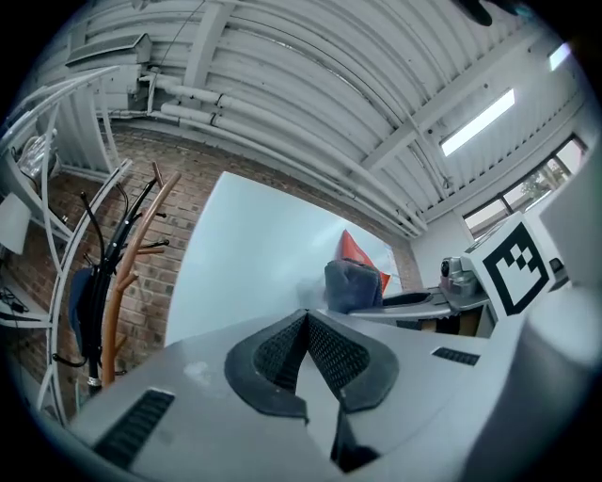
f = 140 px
Query: Tell me the distance from the viewpoint to pixel (377, 234). In cm, please.
Result: 181 cm or so.
Query: Looking at this photo, is pixel (372, 126) farther from the camera than pixel (387, 216)? True or false?
Result: False
Query: Between pixel (301, 276) and pixel (217, 269), what's closest to the camera?
Result: Pixel (217, 269) is nearer.
